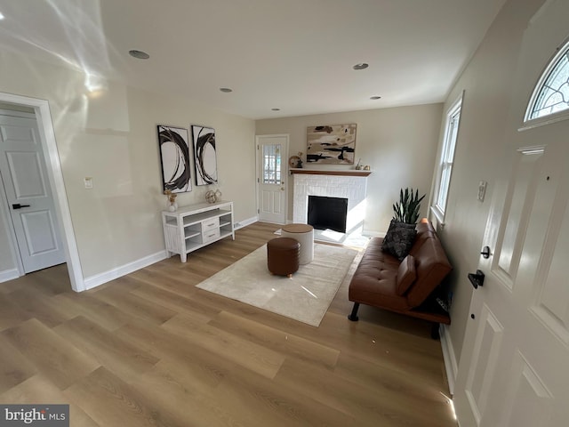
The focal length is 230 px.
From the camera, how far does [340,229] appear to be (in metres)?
4.87

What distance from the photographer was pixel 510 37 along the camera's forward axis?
4.33 ft

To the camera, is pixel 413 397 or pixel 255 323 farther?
pixel 255 323

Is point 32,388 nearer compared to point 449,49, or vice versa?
point 32,388

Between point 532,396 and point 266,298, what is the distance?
2.14 meters

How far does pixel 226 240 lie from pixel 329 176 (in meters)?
2.46

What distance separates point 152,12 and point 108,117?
1.81 m

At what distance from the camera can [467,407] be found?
1.21 meters

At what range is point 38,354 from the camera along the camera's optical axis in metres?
1.81

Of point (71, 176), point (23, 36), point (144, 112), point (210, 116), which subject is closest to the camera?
point (23, 36)

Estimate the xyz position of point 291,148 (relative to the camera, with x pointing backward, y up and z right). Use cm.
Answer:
(-511, 147, 15)

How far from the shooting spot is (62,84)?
242cm

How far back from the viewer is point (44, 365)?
172cm

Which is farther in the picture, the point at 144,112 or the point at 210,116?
the point at 210,116

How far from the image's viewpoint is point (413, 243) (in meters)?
2.70

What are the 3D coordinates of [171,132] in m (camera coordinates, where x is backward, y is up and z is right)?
(-3.51, 1.26, -1.75)

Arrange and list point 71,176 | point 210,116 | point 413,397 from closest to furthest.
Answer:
point 413,397, point 71,176, point 210,116

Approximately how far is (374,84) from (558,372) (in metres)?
3.10

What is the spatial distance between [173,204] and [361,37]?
3.14 m

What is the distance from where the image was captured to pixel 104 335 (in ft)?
6.63

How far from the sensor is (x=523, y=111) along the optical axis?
944mm

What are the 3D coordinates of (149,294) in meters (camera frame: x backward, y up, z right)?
(-2.64, -0.95, -1.57)

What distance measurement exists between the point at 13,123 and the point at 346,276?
473cm
